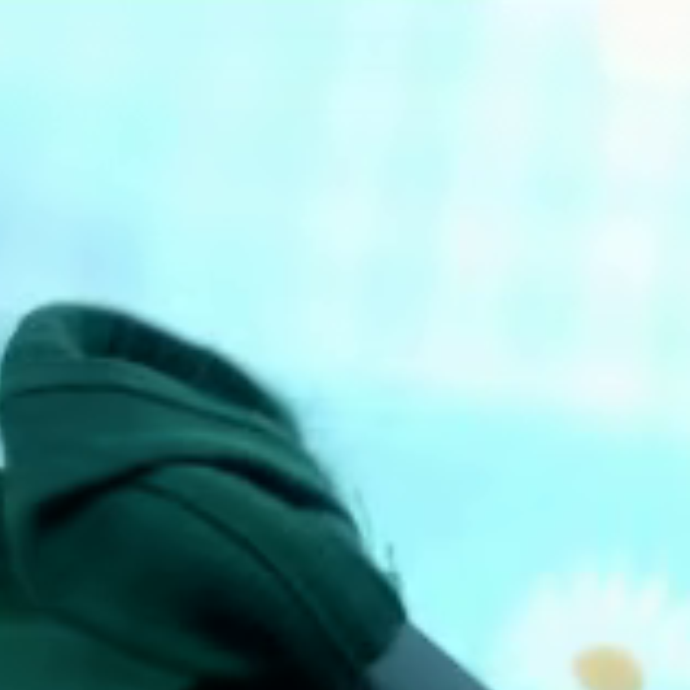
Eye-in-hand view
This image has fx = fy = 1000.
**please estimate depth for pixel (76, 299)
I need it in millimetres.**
557 mm

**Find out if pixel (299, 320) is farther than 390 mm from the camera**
yes

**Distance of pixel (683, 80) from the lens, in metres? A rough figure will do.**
0.59 m

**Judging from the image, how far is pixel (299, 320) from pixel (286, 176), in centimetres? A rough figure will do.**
9 cm

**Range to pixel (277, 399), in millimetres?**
541 mm

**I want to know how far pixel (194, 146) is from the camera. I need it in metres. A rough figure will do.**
0.58 m

